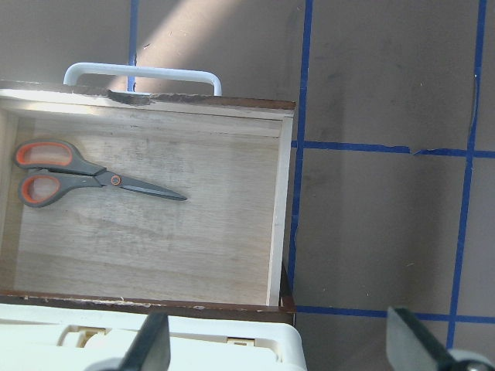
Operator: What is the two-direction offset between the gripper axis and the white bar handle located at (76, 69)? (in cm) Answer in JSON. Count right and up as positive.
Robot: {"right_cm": -19.2, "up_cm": 15.6}
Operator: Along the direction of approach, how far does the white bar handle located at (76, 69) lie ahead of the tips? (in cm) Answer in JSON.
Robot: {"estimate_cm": 22.5}
